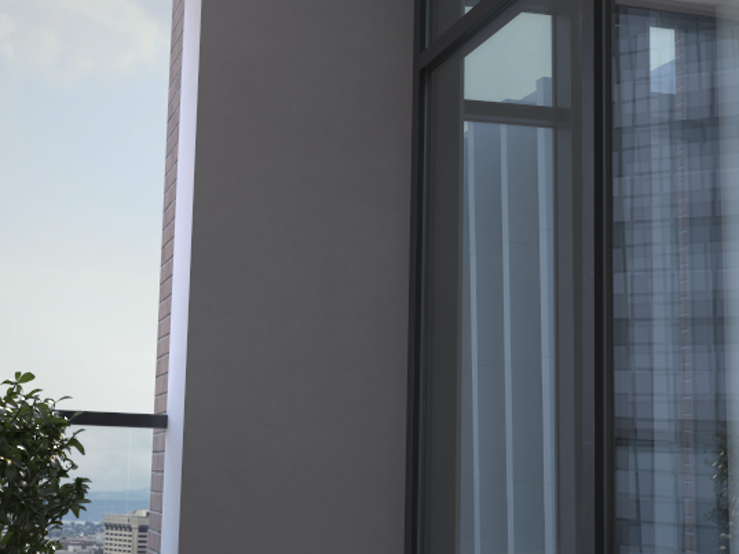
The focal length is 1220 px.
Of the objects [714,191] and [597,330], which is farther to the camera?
[597,330]

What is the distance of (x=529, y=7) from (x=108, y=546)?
7.50 feet

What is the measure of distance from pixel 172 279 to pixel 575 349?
1747 millimetres

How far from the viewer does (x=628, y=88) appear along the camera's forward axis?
307cm

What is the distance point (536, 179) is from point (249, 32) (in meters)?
1.32

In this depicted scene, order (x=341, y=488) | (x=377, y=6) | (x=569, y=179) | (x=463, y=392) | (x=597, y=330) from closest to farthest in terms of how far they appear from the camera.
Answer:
(x=597, y=330)
(x=569, y=179)
(x=463, y=392)
(x=341, y=488)
(x=377, y=6)

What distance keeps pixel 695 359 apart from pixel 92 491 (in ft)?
7.62

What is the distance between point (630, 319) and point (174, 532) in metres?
1.82

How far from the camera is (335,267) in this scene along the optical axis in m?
4.26

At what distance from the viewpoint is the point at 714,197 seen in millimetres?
2695

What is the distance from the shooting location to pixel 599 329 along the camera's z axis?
3087 mm

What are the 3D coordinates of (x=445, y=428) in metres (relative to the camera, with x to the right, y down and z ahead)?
(0.24, 0.49, 4.00)

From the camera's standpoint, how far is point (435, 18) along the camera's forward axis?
4365 millimetres

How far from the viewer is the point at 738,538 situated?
2519 mm

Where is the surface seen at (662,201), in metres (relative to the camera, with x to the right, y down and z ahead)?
(0.67, -0.17, 2.89)

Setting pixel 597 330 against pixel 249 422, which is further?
pixel 249 422

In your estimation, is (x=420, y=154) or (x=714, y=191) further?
(x=420, y=154)

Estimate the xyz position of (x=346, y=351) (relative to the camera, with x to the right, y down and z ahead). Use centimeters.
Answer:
(-8, 26, 423)

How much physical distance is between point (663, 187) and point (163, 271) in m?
2.31

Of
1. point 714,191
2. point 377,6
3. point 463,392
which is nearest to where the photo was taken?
point 714,191

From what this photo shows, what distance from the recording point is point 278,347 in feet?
13.6

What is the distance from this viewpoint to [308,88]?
14.2ft

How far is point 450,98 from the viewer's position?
13.7 ft
